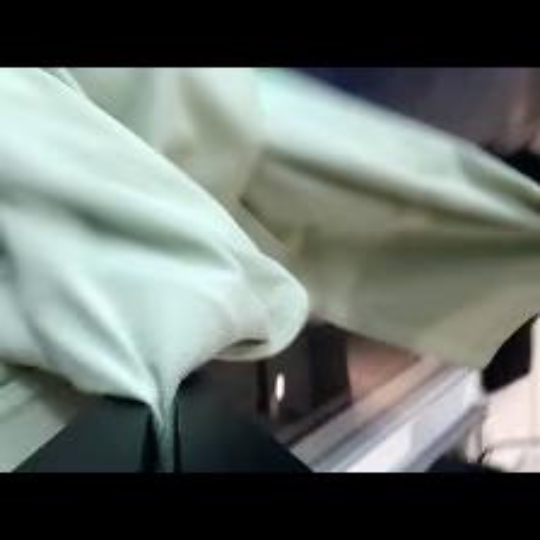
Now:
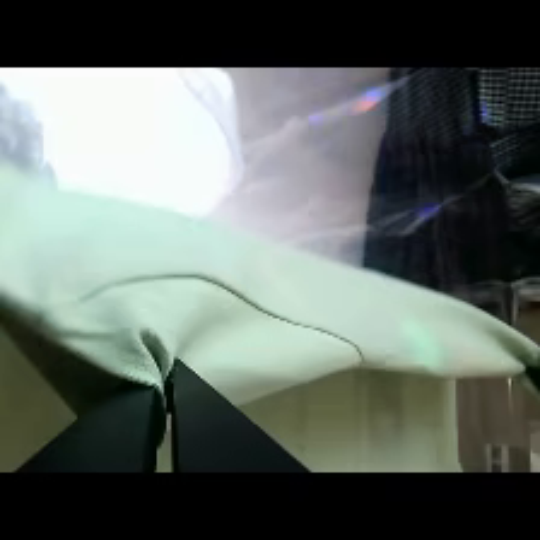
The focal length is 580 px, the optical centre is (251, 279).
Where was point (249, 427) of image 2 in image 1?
on the gripper
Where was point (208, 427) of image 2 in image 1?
on the gripper
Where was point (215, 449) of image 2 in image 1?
on the gripper
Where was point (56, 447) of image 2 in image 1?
on the gripper
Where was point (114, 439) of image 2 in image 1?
on the gripper
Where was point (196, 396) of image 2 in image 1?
on the gripper
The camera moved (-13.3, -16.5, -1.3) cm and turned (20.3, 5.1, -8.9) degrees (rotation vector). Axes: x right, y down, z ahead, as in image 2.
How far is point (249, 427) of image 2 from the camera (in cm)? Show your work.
In image 1: it moves with the camera, so can't triangulate
Estimated depth: about 11.6 cm
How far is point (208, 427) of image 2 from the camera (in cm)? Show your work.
In image 1: it moves with the camera, so can't triangulate
Estimated depth: about 11.6 cm
